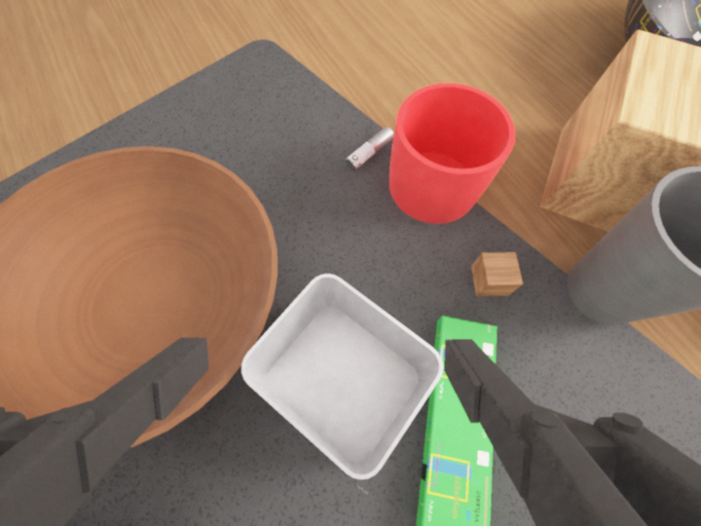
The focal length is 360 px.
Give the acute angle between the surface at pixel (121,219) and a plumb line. about 49°
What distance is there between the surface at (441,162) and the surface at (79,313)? about 27 cm
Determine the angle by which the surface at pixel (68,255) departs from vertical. about 49°
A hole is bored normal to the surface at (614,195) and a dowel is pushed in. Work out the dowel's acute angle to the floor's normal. about 90°
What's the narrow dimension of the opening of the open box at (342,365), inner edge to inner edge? about 6 cm
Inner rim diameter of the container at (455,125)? about 6 cm
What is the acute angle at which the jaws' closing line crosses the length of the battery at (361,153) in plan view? about 47°
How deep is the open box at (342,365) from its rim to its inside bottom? about 5 cm
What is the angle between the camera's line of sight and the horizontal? about 66°
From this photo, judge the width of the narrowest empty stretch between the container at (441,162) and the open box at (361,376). about 8 cm
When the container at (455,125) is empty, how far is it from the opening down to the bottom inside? about 6 cm
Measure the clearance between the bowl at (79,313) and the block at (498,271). about 12 cm
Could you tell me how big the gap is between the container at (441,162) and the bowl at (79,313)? about 9 cm
